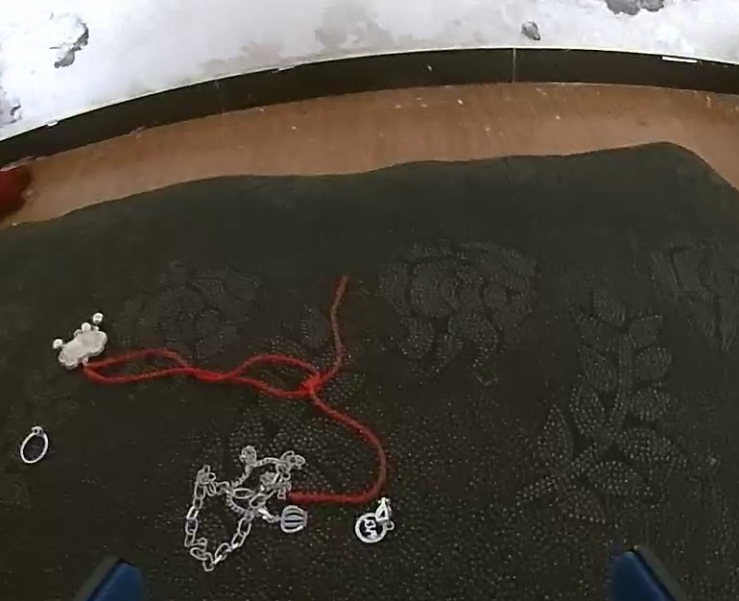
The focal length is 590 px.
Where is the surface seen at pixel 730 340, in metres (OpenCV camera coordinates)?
(0.204, 0.015, 0.288)

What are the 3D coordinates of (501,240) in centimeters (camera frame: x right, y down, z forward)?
(8.1, -3.9, 36.0)

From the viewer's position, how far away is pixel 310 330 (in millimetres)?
320

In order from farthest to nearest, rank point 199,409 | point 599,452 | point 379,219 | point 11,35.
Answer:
point 11,35, point 379,219, point 199,409, point 599,452

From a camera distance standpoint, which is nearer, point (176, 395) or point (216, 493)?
point (216, 493)

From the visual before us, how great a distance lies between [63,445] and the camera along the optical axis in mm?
282

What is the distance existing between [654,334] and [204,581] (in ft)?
0.851

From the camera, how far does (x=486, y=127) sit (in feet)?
4.474

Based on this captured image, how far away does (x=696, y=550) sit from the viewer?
0.683 feet

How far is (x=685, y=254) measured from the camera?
34.0cm

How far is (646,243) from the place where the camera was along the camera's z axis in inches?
13.79

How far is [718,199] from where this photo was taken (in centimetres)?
38.3

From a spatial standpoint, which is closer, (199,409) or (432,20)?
(199,409)

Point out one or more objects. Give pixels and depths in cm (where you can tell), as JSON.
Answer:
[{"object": "silver chain bracelet", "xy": [234, 503]}, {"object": "silver pendant", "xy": [81, 347], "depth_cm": 32.9}, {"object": "silver ring", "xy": [35, 445]}, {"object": "red cord necklace", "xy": [282, 375]}, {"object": "wooden floor", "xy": [378, 114], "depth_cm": 144.9}, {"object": "small charm", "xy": [373, 527], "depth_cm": 23.6}]

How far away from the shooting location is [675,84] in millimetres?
1486

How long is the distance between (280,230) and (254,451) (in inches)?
6.62

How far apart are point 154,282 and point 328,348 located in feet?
0.448

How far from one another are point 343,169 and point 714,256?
101.2cm
